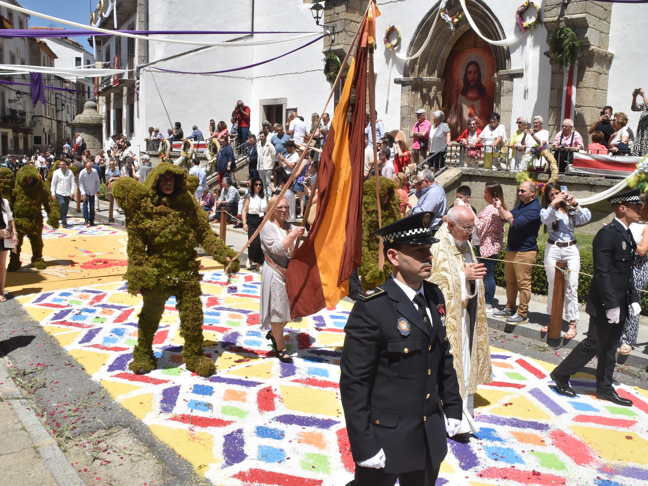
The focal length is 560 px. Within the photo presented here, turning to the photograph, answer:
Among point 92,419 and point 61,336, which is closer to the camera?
point 92,419

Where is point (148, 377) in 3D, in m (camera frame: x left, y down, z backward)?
(1.81, 1.39, -5.84)

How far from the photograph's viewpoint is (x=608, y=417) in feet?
16.8

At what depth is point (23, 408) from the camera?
503 cm

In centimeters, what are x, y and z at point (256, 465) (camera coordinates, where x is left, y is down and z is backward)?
(51, 167, -424)

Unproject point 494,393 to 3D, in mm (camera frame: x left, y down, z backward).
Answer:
(-1708, 1502, -5604)

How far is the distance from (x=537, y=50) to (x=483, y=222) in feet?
28.5

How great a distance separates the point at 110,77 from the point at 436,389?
103ft

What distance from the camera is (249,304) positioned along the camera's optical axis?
28.8 ft

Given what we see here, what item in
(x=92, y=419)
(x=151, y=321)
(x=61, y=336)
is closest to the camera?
(x=92, y=419)

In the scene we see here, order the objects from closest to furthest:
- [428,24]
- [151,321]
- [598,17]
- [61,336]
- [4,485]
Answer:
[4,485] → [151,321] → [61,336] → [598,17] → [428,24]

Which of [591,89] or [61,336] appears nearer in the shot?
[61,336]

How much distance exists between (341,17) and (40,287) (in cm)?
1405

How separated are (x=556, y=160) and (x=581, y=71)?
2818 millimetres

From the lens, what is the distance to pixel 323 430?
15.8ft

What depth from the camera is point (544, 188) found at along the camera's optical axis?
24.7 feet

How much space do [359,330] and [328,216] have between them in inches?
110

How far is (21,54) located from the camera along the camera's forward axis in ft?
165

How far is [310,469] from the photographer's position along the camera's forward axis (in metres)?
4.19

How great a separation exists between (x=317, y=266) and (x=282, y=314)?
3.02 ft

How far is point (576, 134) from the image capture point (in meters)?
12.3

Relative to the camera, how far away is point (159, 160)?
24954 mm

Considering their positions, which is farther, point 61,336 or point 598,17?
point 598,17
